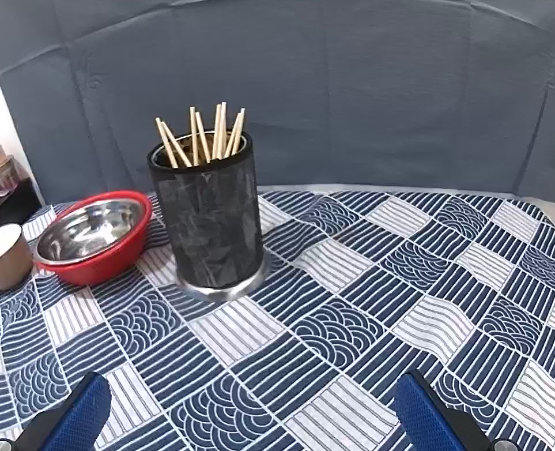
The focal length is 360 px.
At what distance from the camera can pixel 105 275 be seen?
1.325 feet

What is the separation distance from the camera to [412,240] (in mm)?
462

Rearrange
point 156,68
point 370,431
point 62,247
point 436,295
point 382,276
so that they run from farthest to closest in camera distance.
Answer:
point 156,68 → point 62,247 → point 382,276 → point 436,295 → point 370,431

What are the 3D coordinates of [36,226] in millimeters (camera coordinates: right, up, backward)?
(-460, 13, -568)

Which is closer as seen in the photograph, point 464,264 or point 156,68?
point 464,264

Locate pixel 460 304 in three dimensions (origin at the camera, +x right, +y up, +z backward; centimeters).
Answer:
(21.1, -8.3, -35.9)

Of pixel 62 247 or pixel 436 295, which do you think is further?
pixel 62 247

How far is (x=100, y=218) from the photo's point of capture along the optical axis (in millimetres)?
486

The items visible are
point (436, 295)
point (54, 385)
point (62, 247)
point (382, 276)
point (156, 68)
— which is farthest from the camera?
point (156, 68)

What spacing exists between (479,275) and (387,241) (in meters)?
0.134

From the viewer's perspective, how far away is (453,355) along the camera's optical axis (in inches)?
12.04

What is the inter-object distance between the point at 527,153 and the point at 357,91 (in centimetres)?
31.5

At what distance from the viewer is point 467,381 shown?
0.922 ft

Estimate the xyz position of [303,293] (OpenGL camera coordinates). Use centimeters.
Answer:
(2.9, -7.6, -38.9)

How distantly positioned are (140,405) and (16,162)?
58.9 cm

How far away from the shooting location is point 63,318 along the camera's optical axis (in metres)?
0.372

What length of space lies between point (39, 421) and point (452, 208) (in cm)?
56.3

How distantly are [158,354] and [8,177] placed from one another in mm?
529

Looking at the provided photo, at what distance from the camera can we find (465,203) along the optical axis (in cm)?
51.7

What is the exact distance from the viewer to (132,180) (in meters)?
0.597

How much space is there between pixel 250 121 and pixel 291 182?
0.397ft

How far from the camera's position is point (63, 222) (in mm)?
466

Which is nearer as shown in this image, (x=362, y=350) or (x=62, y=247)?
(x=362, y=350)
